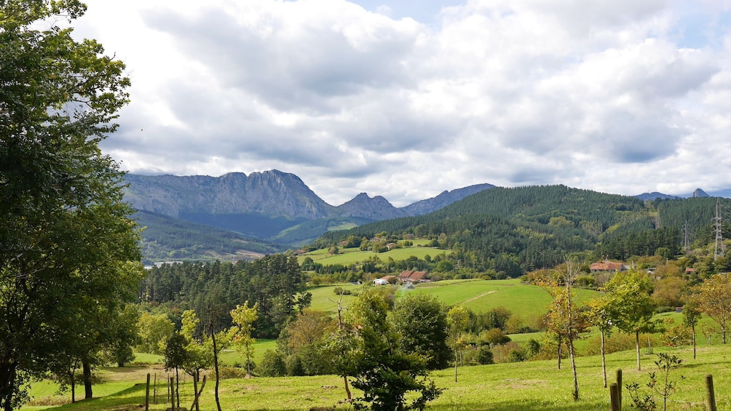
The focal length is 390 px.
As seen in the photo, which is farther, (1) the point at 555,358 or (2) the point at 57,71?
(1) the point at 555,358

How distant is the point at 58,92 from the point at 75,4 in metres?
4.23

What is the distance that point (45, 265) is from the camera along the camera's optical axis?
53.9 ft

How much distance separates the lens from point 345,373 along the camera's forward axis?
15.1m

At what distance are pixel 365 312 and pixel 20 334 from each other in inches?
556

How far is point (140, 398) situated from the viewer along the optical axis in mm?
30438

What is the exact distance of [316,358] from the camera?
39000 millimetres

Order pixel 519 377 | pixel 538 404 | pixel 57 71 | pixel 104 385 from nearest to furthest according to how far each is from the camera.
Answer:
pixel 57 71 → pixel 538 404 → pixel 519 377 → pixel 104 385

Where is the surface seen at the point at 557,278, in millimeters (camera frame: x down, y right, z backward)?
(3760, 9907, -20266)

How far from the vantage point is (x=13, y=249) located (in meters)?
14.0

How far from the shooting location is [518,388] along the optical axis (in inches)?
957

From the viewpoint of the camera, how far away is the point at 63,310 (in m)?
15.5

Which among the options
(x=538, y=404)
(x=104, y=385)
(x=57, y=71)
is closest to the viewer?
(x=57, y=71)

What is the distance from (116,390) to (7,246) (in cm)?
3250

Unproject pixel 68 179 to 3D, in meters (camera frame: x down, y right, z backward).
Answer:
(-0.89, -10.10, -13.32)

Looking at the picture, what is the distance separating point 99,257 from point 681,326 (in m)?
50.9

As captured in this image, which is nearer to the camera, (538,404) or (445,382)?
(538,404)

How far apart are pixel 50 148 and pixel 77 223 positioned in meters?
4.42

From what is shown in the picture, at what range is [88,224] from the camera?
55.1ft

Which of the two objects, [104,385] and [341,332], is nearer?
[341,332]

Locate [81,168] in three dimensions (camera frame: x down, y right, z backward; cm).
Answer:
(-136, -1043, -1440)

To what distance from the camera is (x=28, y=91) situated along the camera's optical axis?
1249 centimetres

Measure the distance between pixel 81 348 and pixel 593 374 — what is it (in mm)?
31600
